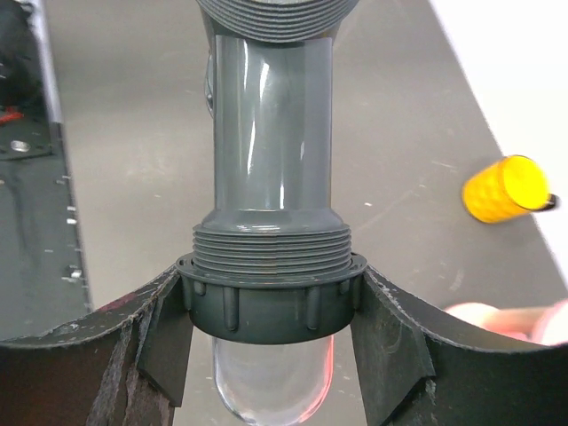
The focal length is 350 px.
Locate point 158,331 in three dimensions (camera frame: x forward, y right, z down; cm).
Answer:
(9.3, -3.4, 3.1)

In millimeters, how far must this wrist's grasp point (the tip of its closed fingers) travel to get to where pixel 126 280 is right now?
350

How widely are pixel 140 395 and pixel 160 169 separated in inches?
17.33

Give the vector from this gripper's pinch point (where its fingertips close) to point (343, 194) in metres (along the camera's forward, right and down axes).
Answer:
(0.387, 0.096, -0.053)

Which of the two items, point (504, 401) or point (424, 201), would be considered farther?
point (424, 201)

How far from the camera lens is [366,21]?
65.8 cm

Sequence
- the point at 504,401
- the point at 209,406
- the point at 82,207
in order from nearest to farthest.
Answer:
the point at 504,401 → the point at 209,406 → the point at 82,207

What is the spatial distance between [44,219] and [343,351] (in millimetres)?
419

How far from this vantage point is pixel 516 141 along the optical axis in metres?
0.629

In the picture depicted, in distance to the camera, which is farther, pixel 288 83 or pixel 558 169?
pixel 558 169

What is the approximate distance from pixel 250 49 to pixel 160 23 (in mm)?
551

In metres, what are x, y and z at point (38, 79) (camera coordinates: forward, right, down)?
(0.467, -0.334, -0.186)

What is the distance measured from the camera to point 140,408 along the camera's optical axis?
3.22 inches

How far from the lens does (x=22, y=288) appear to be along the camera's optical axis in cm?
40.1

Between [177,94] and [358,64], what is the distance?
32.3 cm

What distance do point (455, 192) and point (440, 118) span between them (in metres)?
0.142

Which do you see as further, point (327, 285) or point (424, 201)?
point (424, 201)

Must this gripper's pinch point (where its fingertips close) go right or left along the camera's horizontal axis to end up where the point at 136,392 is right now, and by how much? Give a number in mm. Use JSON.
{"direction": "left", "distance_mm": 30}

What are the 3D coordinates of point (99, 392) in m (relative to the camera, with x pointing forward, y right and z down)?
(0.063, -0.034, 0.033)

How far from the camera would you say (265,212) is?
113 millimetres

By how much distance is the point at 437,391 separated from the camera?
0.065 m

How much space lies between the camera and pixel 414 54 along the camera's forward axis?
0.658m

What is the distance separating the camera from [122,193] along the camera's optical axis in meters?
0.464

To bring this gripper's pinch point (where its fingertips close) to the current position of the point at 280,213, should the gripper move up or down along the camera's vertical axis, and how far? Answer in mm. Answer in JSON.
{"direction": "up", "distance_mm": 21}

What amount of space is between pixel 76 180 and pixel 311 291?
17.87 inches

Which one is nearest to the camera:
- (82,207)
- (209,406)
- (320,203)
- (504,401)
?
(504,401)

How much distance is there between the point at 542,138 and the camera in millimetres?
589
